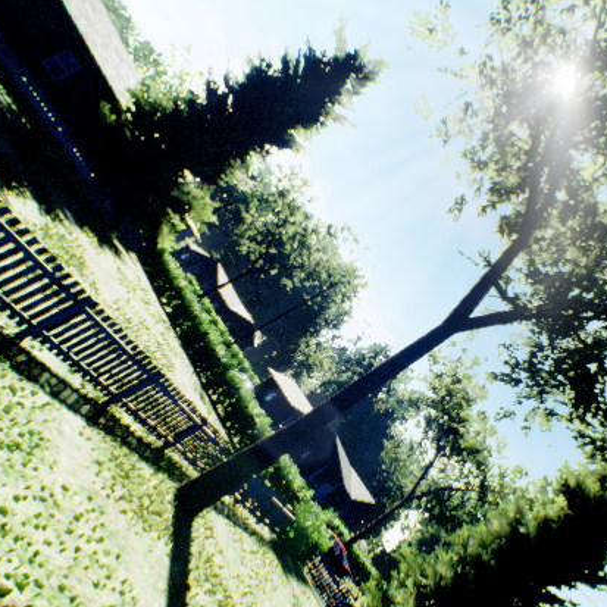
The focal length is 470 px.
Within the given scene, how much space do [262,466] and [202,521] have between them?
2.22m

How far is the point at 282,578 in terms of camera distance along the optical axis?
1639 centimetres

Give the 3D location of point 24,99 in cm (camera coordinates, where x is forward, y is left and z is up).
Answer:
(2920, 1512, 1100)

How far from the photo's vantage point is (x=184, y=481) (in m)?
12.5

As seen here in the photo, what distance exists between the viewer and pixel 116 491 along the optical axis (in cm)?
837

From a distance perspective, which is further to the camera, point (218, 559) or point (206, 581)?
point (218, 559)

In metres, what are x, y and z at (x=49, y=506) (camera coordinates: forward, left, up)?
(6.16, 3.20, -2.61)

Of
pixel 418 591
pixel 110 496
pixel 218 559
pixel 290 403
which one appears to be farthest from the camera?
pixel 290 403

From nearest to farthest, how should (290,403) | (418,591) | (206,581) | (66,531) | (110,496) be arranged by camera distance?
(66,531), (110,496), (206,581), (418,591), (290,403)

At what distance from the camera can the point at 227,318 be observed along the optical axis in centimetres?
7922

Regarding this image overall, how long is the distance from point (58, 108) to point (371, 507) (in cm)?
5034

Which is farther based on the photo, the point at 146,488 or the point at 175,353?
the point at 175,353

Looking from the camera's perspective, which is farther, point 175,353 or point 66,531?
point 175,353

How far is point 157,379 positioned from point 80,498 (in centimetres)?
397

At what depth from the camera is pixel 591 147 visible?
1366 centimetres

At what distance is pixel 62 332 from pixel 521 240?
1283 centimetres

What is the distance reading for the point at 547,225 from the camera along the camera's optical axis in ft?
56.6

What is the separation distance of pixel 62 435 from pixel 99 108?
84.3 feet

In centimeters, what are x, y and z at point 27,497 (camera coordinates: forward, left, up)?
(591, 331, -238)

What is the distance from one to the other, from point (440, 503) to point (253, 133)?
31.8 m

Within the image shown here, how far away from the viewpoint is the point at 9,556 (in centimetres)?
505

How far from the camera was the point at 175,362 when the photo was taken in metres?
23.5

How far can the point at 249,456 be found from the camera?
11.3 metres
